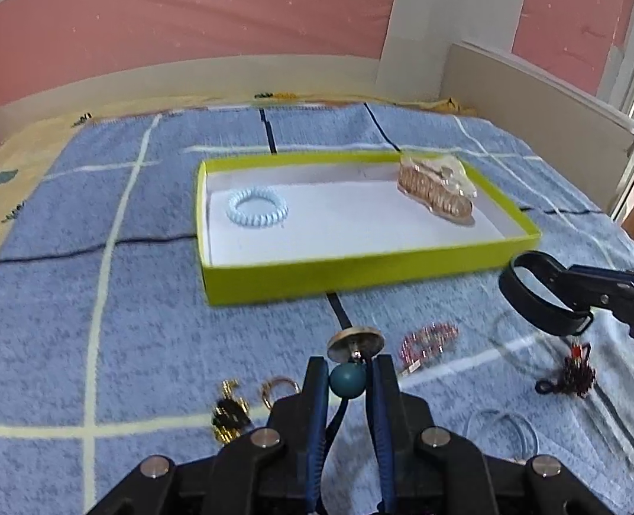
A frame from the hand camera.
Prompt: Tell me the distance from the camera to the teal bead near (346, 380).
Response: 11.0 centimetres

Prompt: what's the gap in depth from the pink rhinestone clip near (427, 339) to the headboard near (542, 115)
Response: 70.9 centimetres

Prompt: How much farther than pixel (199, 406) is the yellow-green tray near (365, 274) from the camera?
Response: 6.6 centimetres

Prompt: In this picture, how far from the camera is pixel (513, 329)?
Response: 23.3 centimetres

Prompt: Please tell me the depth of pixel (343, 435) as seen from the camera.
Response: 16.9 centimetres

Prompt: From this vantage point, how far off is pixel (120, 28)?
Response: 101.4 centimetres

Prompt: Need to know if pixel (457, 512) is further from the camera than pixel (620, 255). Answer yes or no.
Response: no

